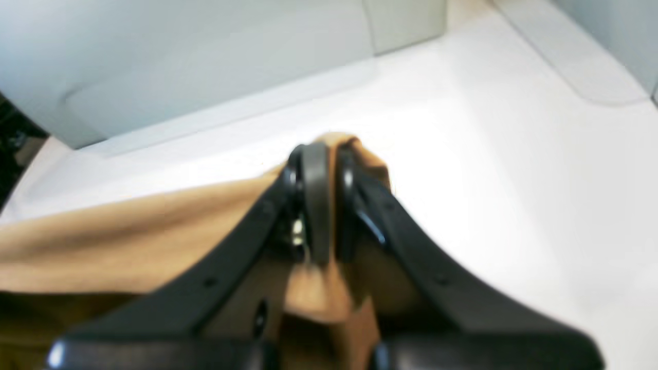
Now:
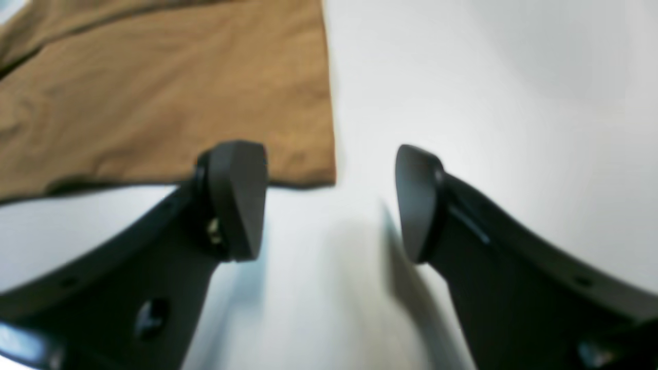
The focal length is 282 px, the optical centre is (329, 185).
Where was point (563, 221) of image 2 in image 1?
out of view
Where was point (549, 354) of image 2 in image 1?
on the gripper
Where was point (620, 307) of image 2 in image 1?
on the gripper
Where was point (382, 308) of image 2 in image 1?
out of view
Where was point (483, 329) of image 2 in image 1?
on the gripper
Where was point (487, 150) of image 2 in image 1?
out of view
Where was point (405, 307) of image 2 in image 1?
out of view
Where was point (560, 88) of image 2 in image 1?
out of view
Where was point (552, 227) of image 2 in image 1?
out of view
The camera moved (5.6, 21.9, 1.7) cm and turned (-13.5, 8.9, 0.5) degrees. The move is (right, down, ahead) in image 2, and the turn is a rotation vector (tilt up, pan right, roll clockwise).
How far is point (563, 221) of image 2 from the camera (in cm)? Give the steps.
Match in image 1: out of view, so can't triangulate
Depth ≈ 11.8 cm
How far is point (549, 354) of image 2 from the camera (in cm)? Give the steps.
Match in image 1: it moves with the camera, so can't triangulate
Depth ≈ 5.3 cm
